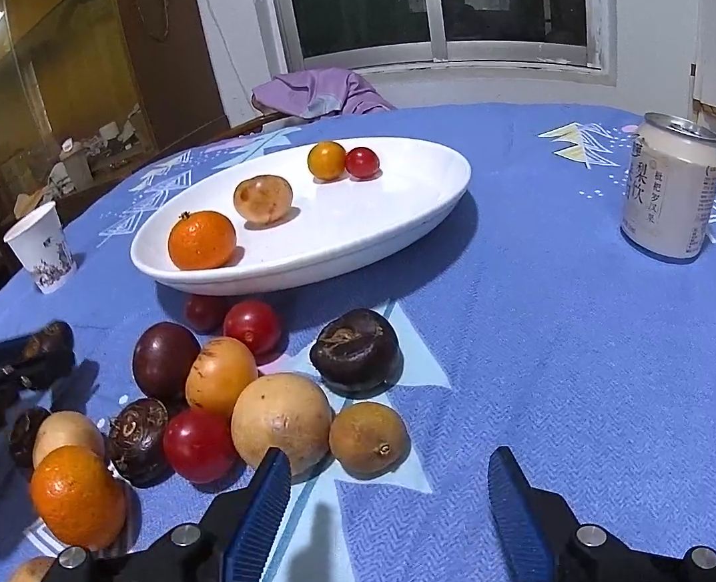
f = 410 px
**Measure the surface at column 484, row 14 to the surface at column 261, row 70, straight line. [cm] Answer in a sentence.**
The surface at column 261, row 70 lies at a distance from the surface at column 484, row 14 of about 80.3 centimeters.

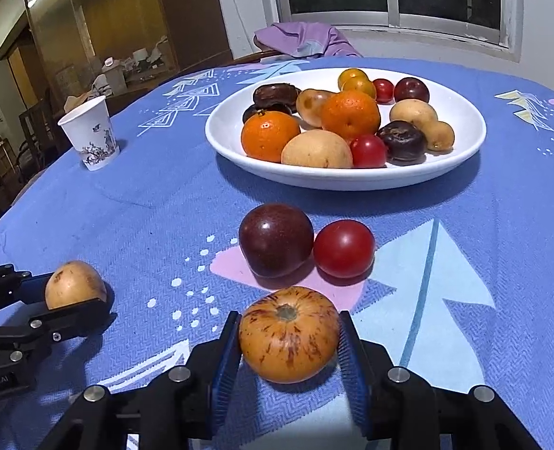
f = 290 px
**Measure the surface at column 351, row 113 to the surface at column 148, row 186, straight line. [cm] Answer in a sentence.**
The surface at column 148, row 186 lies at a distance from the surface at column 351, row 113 of about 19.3 centimeters.

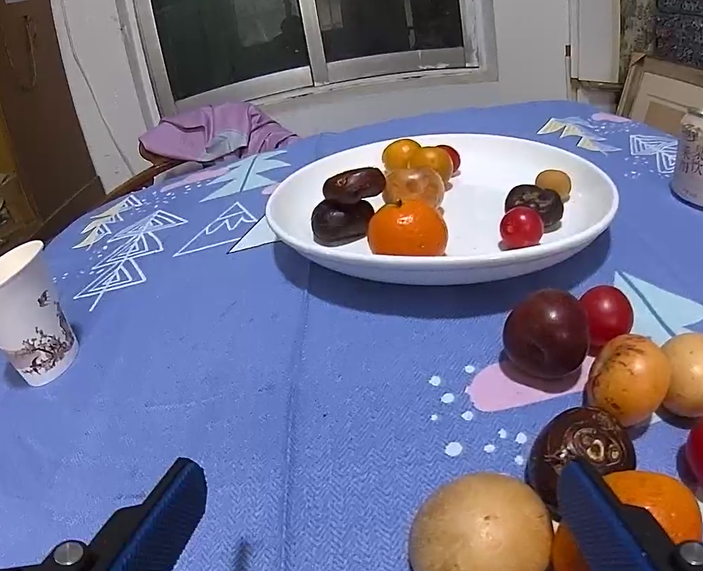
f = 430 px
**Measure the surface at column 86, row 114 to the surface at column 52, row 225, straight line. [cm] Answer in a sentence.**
The surface at column 52, row 225 lies at a distance from the surface at column 86, row 114 of about 47.1 centimeters.

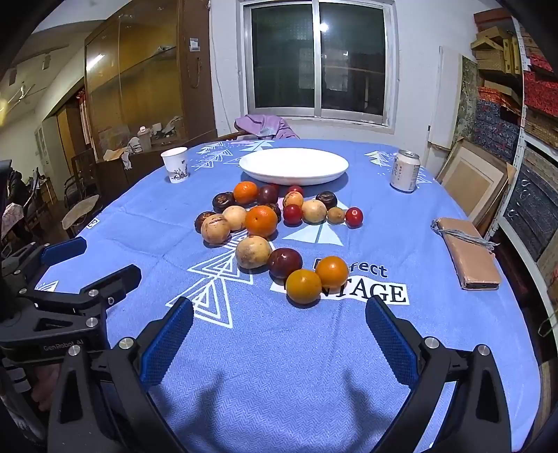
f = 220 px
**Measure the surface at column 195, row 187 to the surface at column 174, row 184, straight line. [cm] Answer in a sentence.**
The surface at column 174, row 184 lies at a distance from the surface at column 195, row 187 of about 8.1 centimeters.

